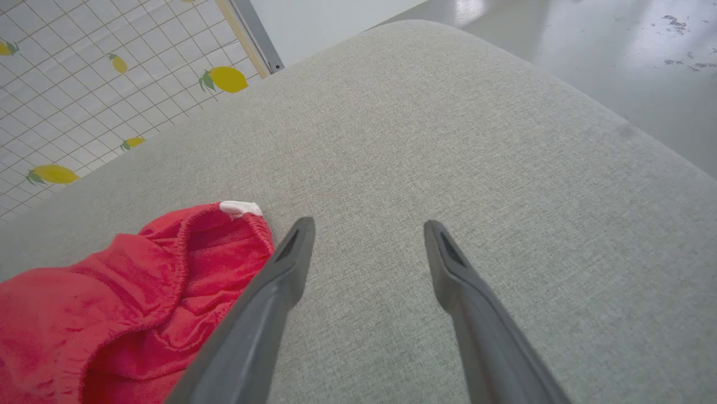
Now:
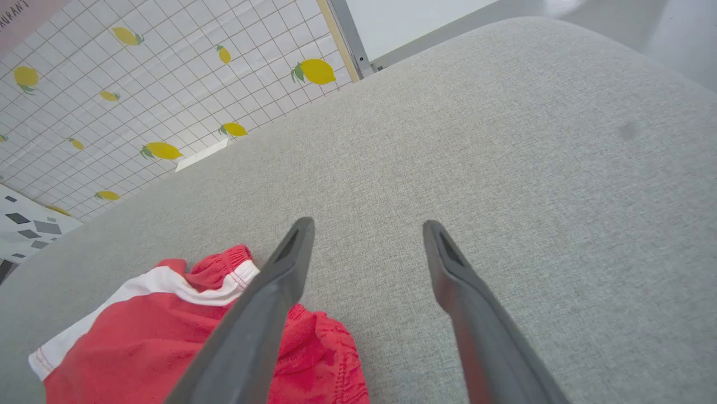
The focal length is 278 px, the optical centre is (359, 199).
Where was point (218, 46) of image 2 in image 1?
[111, 54]
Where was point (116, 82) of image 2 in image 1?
out of view
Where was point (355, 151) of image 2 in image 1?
[237, 149]
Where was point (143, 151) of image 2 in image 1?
[30, 177]
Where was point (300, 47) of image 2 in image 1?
[206, 54]
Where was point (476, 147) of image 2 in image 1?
[348, 135]
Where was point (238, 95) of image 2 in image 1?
[141, 106]
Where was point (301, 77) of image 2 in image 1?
[211, 86]
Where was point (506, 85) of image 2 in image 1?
[378, 78]
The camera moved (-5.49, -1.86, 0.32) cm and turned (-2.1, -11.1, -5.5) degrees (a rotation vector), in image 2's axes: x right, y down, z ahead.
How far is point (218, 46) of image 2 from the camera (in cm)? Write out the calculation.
Same point in image 1: (111, 54)
Lens distortion: too large to triangulate
Depth ≈ 71.9 cm
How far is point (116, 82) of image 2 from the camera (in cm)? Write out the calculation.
Same point in image 1: out of view, so can't triangulate
Depth ≈ 73.6 cm
